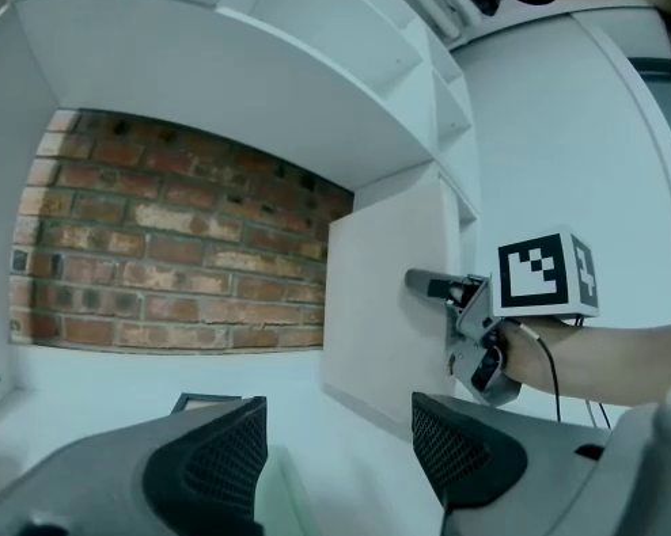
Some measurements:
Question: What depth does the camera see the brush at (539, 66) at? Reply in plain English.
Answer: This image doesn't seem to have a brush in it.

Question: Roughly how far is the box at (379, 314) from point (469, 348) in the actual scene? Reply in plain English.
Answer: It's about 14.4 centimetres.

